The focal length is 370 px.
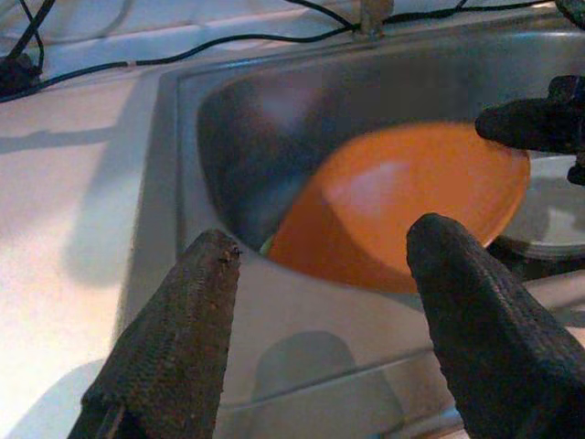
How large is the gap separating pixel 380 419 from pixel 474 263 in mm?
55

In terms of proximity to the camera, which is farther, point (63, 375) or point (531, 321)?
point (63, 375)

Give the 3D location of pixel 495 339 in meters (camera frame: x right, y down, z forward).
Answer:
(0.036, 0.021, 0.065)

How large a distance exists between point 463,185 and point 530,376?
0.750 ft

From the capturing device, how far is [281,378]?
0.360ft

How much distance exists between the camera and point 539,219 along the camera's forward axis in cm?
39.0

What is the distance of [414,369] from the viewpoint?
0.361 ft

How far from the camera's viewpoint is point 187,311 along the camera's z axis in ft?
0.222

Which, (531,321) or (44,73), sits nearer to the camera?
(531,321)

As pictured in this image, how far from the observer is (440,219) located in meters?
0.092

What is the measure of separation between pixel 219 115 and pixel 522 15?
464 mm

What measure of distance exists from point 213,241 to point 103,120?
0.291m

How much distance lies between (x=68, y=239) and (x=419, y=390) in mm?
178

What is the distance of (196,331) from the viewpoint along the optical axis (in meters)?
0.067

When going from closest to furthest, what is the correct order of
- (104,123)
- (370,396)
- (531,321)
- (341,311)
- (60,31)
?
1. (531,321)
2. (370,396)
3. (341,311)
4. (104,123)
5. (60,31)

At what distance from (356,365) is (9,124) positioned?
1.249ft

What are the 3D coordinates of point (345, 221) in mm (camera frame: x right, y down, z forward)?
(43, -1, 315)

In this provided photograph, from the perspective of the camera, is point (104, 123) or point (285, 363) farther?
point (104, 123)

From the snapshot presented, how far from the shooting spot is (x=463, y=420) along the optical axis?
0.240 ft

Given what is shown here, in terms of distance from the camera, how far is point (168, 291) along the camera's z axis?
7.4 cm

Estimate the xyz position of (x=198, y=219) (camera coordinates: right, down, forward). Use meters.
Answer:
(-0.050, -0.002, 0.191)

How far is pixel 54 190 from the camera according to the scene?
23.0cm

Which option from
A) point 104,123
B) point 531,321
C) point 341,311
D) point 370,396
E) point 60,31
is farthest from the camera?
point 60,31
